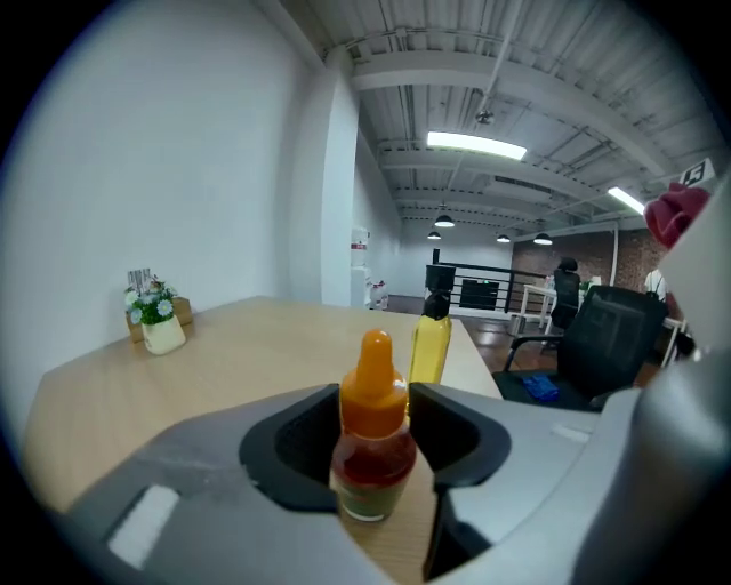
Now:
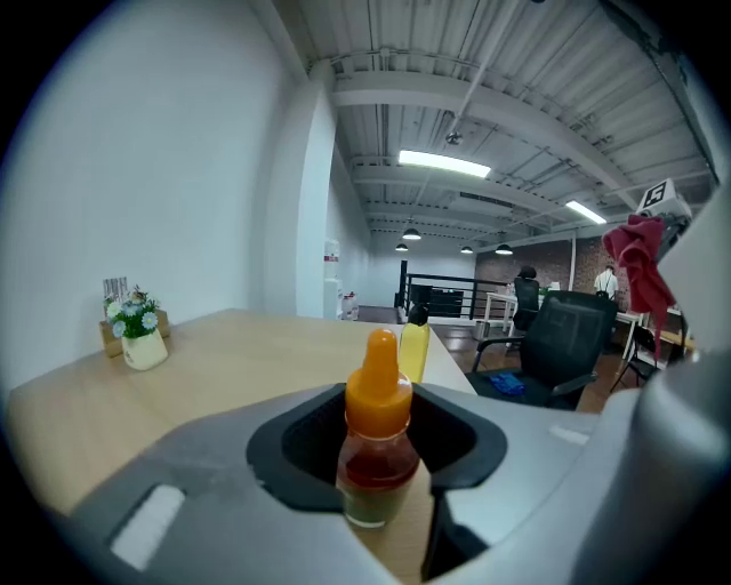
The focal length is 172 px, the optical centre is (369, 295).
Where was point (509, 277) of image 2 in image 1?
[549, 268]
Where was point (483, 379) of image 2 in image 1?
[515, 381]
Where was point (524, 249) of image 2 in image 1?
[564, 239]
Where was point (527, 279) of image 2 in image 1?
[567, 271]
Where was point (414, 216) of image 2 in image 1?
[446, 202]
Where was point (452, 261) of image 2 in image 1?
[488, 250]
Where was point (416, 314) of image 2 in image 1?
[432, 308]
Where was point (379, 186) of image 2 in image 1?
[409, 172]
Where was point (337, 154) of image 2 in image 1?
[362, 140]
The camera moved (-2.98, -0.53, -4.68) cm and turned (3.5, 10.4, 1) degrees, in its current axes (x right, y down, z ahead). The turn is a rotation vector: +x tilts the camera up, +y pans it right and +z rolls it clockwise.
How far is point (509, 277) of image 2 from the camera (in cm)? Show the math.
Same point in image 1: (549, 268)
Lens distortion: too large to triangulate
Estimated depth ≈ 416.3 cm
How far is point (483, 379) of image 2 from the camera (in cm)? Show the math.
Same point in image 1: (515, 381)
Lens distortion: too large to triangulate
Estimated depth ≈ 77.9 cm
